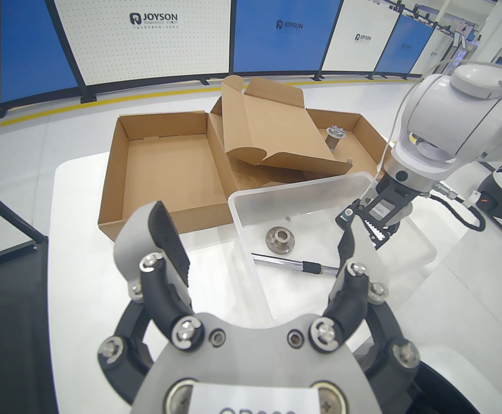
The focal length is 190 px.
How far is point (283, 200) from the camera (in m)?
0.357
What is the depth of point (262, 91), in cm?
53.8
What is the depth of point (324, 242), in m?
0.387
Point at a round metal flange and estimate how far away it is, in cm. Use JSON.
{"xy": [279, 237], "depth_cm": 37.4}
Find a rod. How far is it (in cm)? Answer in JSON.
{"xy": [290, 265], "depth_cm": 33.5}
